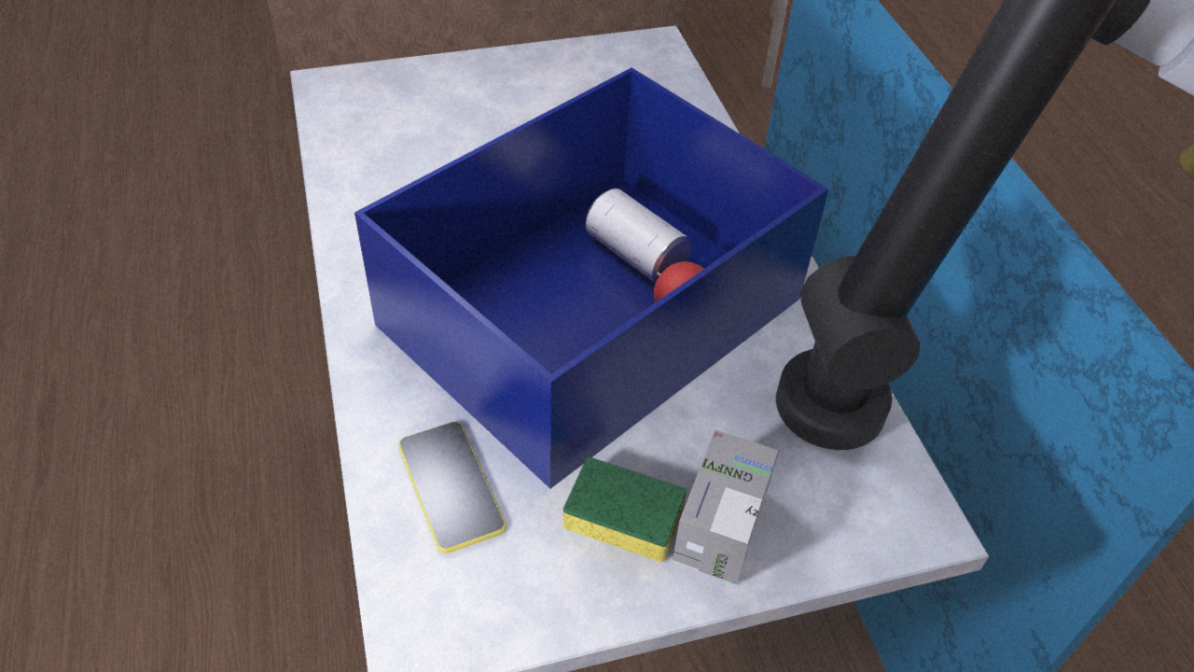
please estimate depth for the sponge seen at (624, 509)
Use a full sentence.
The scene depth at the sponge seen at (624, 509) is 978 mm.
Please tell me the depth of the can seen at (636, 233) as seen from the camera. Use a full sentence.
The camera sees the can seen at (636, 233) at a depth of 1197 mm.
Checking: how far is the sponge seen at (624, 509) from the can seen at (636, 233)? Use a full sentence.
In the real scene, the sponge seen at (624, 509) and the can seen at (636, 233) are separated by 360 mm, point to point.
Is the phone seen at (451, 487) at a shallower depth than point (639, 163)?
yes
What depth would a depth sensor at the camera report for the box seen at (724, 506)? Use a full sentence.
Along the camera's viewing axis, the box seen at (724, 506) is 935 mm out.
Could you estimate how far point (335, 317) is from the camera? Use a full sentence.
Point (335, 317) lies at roughly 1175 mm from the camera.
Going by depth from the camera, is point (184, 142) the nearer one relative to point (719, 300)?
no
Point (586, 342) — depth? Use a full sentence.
Along the camera's viewing axis, point (586, 342) is 1161 mm out.
